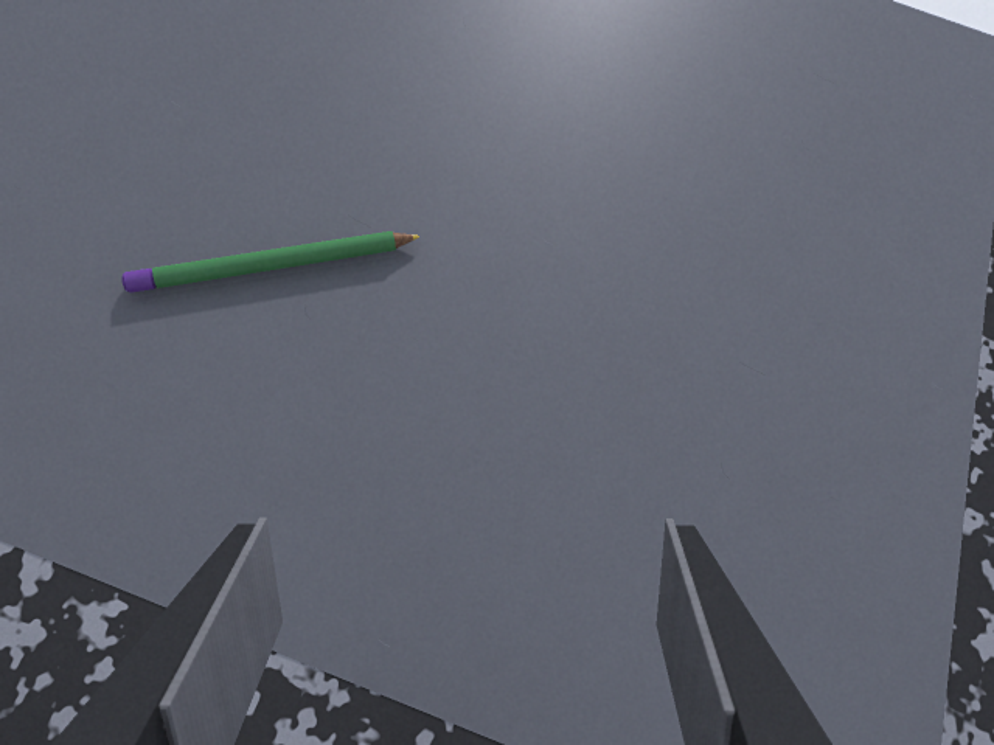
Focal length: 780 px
(1) How should I move — left/right, up/down — so the gripper aims at the surface at (x=968, y=710)?
Solution: 145 mm right; 120 mm down
(2) Looking at the image, is the pen situated on the gripper's left or right?
Solution: left
(3) how far to the surface at (x=895, y=629) from the fingertips
Solution: 195 mm
(4) I'd like to know the vertical offset, gripper frame, from my fingers' line to the surface at (x=486, y=79).
Solution: 52 mm up
(5) gripper pushed 400 mm where it points... still short of the pen? Reply YES or NO.
Solution: NO
